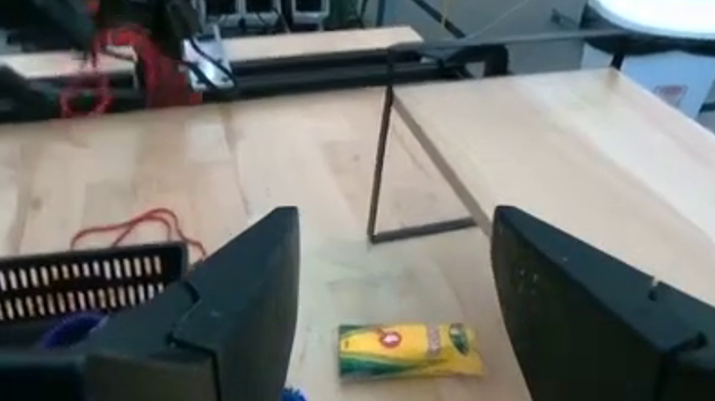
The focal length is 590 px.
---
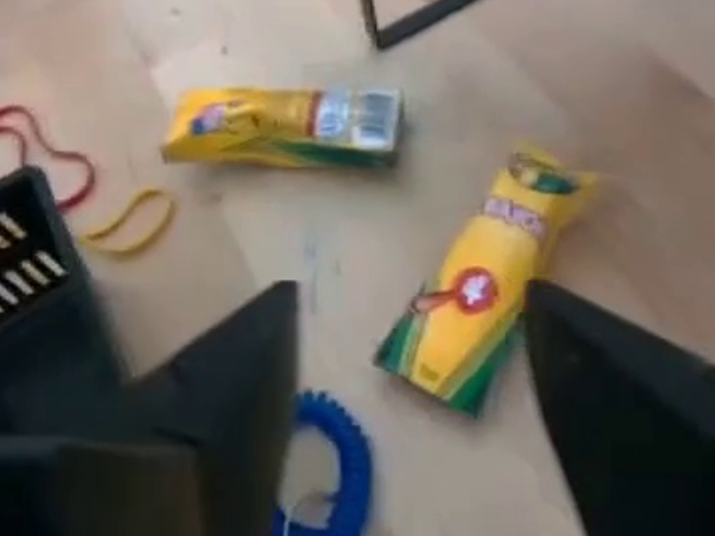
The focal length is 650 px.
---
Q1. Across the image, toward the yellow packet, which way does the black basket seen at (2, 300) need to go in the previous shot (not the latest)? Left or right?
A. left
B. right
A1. B.

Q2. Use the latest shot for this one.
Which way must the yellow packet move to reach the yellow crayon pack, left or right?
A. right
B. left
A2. A.

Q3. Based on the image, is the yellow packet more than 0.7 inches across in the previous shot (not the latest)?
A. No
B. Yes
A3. B.

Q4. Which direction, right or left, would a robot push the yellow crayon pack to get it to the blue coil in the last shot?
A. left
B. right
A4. A.

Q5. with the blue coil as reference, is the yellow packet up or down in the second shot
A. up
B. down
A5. A.

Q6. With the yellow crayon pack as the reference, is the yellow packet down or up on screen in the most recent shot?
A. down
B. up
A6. B.

